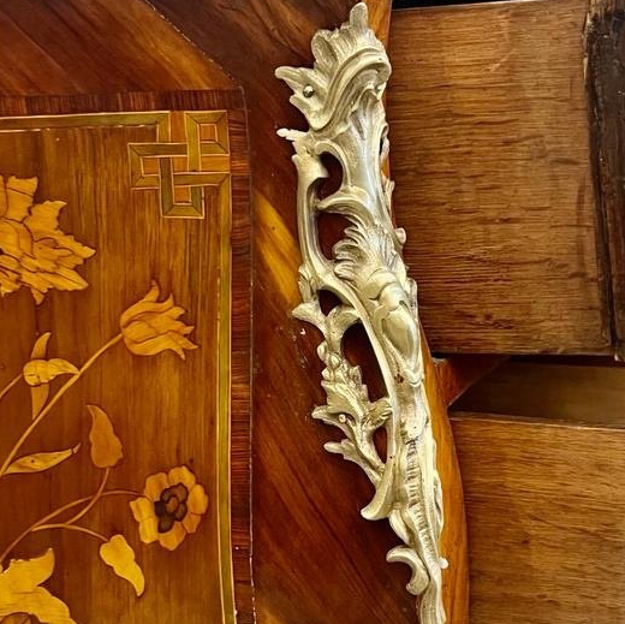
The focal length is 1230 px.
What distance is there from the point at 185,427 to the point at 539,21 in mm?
250

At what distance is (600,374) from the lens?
102 centimetres

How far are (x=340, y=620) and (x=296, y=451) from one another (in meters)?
0.09

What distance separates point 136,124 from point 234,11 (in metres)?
0.07

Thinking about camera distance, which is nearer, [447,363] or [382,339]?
[382,339]

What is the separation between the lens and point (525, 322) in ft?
2.00

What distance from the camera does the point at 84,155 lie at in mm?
556

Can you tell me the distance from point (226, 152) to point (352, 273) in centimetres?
8

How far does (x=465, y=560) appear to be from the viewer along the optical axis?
0.64m

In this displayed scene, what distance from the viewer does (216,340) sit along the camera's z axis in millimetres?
565

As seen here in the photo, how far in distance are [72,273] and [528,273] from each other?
0.72ft

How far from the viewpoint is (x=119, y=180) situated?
1.82 ft

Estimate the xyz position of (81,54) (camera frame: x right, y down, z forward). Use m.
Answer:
(-0.10, -0.11, 0.55)

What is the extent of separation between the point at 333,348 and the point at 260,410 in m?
0.05

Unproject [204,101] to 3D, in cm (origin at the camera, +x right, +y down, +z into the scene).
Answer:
(-5, -9, 54)

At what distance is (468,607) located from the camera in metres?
0.64

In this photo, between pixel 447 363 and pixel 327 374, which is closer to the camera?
pixel 327 374

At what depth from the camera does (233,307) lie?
1.84 ft

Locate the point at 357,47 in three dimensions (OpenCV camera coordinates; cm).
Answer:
(2, -11, 51)

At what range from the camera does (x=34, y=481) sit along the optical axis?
601 mm
